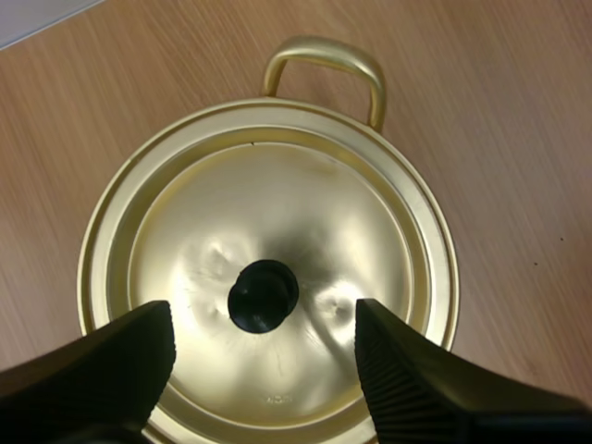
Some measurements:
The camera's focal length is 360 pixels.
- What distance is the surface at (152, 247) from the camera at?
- About 16.6 cm
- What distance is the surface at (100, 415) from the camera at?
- About 8.3 cm
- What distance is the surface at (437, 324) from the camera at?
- About 15.5 cm
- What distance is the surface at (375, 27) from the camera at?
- About 22.4 cm
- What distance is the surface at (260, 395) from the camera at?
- About 15.8 cm
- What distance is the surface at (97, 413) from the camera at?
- About 8.2 cm
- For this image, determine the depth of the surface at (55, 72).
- About 23.4 cm
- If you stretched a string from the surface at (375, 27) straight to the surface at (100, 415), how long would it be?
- About 23.8 cm
